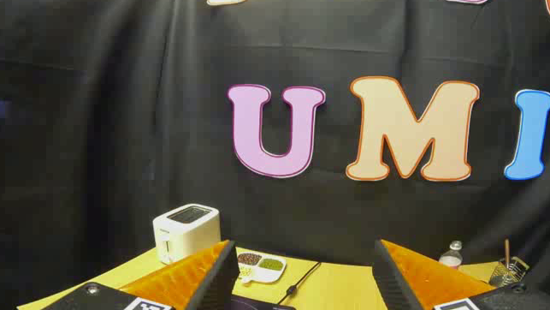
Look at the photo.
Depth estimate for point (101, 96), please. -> about 72.3 cm
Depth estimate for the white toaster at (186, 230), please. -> about 67.0 cm
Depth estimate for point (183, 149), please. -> about 90.2 cm
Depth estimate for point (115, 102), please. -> about 77.0 cm
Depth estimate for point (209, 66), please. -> about 83.1 cm
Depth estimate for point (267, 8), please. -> about 72.1 cm
